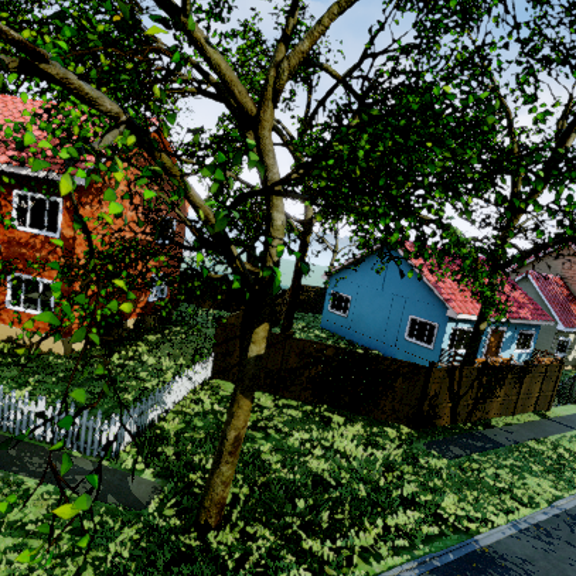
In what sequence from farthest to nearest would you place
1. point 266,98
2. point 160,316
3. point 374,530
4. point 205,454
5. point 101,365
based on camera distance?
1. point 160,316
2. point 205,454
3. point 374,530
4. point 266,98
5. point 101,365

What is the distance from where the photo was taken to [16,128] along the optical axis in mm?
5810

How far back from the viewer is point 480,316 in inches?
745

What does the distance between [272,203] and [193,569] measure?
7.07 m

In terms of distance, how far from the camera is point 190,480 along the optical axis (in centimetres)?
1071

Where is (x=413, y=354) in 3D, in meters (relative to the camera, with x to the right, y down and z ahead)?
(7.10, 3.85, 25.37)

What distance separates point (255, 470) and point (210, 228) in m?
8.89

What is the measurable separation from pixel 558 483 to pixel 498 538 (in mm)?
5098

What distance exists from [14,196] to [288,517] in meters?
14.8

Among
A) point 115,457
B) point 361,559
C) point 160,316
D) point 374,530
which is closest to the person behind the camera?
point 361,559

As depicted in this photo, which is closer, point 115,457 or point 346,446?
point 115,457

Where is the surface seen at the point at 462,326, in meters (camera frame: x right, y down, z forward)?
(9.48, 2.18, 24.64)

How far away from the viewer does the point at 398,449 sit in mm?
14383

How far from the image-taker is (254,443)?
1295 cm

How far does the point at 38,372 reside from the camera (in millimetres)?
15080

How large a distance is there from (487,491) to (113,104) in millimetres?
13431

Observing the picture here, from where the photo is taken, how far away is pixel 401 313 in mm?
26394

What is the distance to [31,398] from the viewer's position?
1315 centimetres

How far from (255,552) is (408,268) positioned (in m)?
20.3

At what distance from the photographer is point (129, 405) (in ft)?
45.6

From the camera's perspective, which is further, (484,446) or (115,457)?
(484,446)

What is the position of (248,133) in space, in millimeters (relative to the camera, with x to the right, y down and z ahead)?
(-812, -3100, 9495)

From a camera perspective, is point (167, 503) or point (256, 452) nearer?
point (167, 503)
